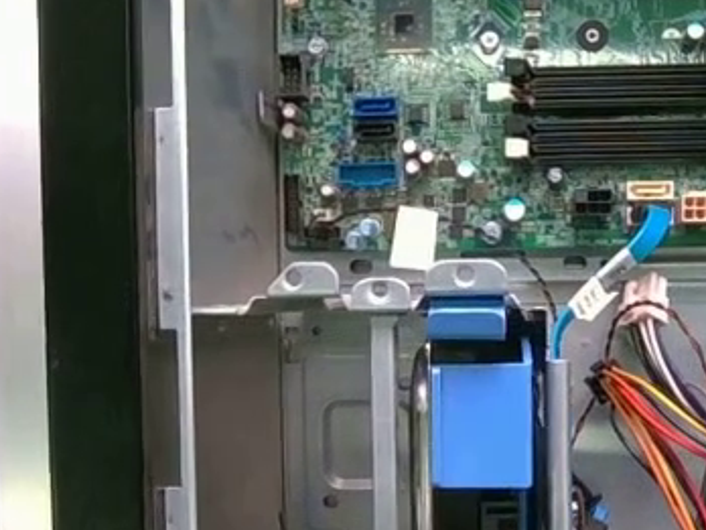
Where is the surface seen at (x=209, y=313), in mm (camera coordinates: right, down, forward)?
(-30, 11, 176)

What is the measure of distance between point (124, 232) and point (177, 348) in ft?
0.083

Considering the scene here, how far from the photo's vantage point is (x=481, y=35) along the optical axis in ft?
1.014

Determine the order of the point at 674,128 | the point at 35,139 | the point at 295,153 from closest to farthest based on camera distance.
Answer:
the point at 674,128
the point at 295,153
the point at 35,139

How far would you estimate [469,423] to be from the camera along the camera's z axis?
166 millimetres

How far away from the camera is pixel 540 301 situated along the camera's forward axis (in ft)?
1.016

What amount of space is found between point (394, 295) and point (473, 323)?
1.8 cm

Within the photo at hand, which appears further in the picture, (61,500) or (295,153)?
(295,153)

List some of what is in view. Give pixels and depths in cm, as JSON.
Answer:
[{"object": "motherboard", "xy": [623, 27], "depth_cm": 30.0}, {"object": "disk", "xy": [481, 413], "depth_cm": 16.5}]

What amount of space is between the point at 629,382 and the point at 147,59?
7.08 inches

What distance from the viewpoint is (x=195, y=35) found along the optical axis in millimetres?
243

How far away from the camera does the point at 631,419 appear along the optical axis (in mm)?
251

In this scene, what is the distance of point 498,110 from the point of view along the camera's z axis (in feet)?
1.007

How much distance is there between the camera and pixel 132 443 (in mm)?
162

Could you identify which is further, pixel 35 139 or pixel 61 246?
pixel 35 139

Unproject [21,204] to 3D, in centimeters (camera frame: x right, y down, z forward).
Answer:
(-13.8, -2.5, 36.1)

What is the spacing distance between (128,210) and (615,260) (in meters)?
0.153

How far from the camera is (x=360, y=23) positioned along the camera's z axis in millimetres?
319
